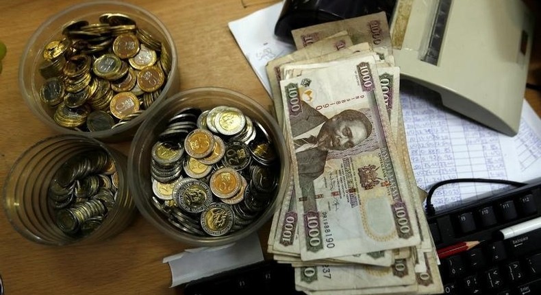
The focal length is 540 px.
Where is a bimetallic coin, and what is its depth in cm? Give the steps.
Position in the image: (192, 195)
Endpoints: (174, 188), (211, 202)
Span in pixels = sqrt((211 - 174)**2 + (202 - 188)**2) = 40 px
Real span ~ 2.9 cm
Distance = focal length * real span / span in pixels = 540 * 2.9 / 40 = 39.1 cm
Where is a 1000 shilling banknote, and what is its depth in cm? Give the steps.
Position in the image: (346, 163)
Endpoints: (326, 67), (363, 252)
Span in pixels = sqrt((363 - 326)**2 + (252 - 67)**2) = 189 px
Real span ~ 14.2 cm
Distance = focal length * real span / span in pixels = 540 * 14.2 / 189 = 40.6 cm
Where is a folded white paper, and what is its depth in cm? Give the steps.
Position in the image: (213, 259)
Endpoints: (171, 270), (260, 248)
Span in pixels = sqrt((260 - 171)**2 + (270 - 248)**2) = 92 px
Real span ~ 6.8 cm
Distance = focal length * real span / span in pixels = 540 * 6.8 / 92 = 39.9 cm
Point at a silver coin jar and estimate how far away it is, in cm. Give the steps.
Position in the image: (68, 192)
Endpoints: (2, 193), (128, 189)
Span in pixels = sqrt((128 - 2)**2 + (193 - 189)**2) = 126 px
Real span ~ 9.1 cm
Distance = focal length * real span / span in pixels = 540 * 9.1 / 126 = 39.0 cm
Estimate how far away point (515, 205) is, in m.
0.400
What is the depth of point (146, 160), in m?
0.402
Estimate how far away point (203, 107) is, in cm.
42.2
